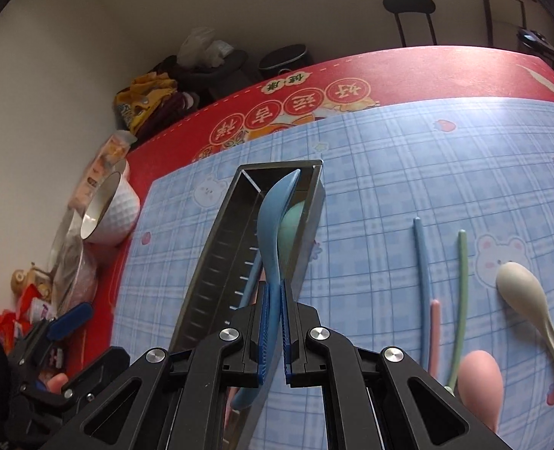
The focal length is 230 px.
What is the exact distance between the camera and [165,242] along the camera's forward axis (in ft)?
1.02

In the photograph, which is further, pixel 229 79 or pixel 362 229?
pixel 229 79

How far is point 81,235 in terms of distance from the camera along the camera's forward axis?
337mm

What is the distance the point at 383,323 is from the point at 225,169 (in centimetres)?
27.8

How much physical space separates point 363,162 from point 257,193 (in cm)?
12.5

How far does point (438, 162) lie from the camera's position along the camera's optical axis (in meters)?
0.19

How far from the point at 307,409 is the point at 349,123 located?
1.017ft

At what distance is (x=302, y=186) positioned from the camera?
9.18 inches

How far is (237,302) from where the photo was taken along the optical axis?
21.7 centimetres

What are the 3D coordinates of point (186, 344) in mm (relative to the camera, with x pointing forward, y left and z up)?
(187, 84, -111)

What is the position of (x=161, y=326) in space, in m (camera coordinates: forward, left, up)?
(0.243, 0.142, -0.123)

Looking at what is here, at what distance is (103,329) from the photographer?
0.964ft

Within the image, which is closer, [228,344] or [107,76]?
[228,344]

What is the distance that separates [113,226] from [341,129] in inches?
15.11

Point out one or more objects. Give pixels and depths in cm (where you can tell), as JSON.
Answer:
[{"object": "blue spoon", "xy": [273, 224], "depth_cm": 12.2}, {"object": "beige spoon", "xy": [524, 296]}, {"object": "tray", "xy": [216, 277], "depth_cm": 22.2}, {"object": "pink spoon", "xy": [481, 383]}]

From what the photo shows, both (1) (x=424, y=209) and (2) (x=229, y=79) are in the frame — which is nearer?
(1) (x=424, y=209)

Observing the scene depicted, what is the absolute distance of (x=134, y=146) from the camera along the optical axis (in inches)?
25.32

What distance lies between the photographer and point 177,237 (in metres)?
0.30
